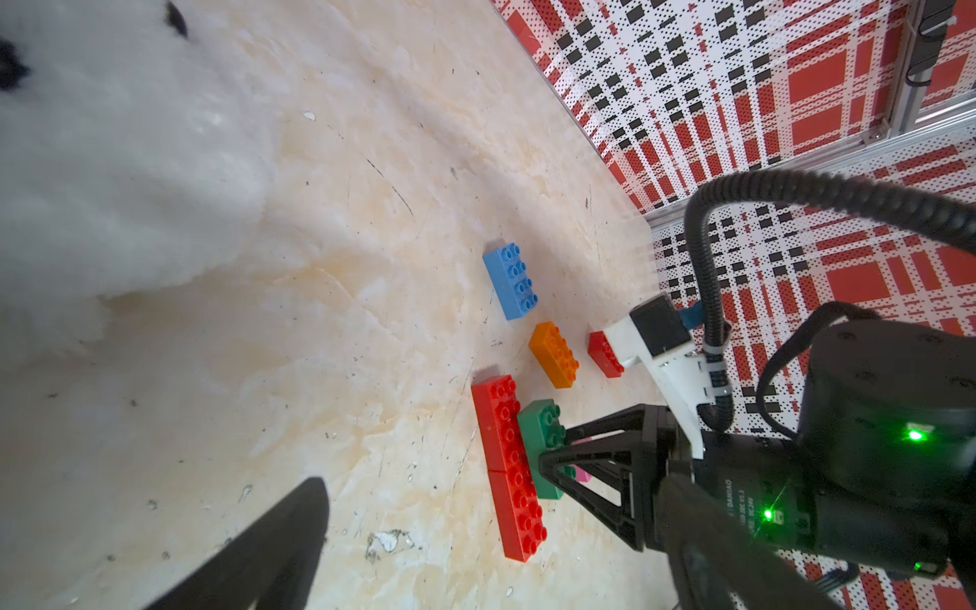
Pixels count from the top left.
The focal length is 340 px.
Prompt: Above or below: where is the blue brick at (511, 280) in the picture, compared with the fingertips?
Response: Above.

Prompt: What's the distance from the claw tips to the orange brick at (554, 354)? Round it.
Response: 26 centimeters.

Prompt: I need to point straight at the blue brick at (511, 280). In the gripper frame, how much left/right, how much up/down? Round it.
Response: Right by 2 centimeters, then down by 4 centimeters.

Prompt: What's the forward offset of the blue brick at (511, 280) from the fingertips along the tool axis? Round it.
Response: 23 centimeters.

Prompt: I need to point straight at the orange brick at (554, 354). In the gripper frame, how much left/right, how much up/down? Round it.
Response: Right by 6 centimeters, then down by 12 centimeters.

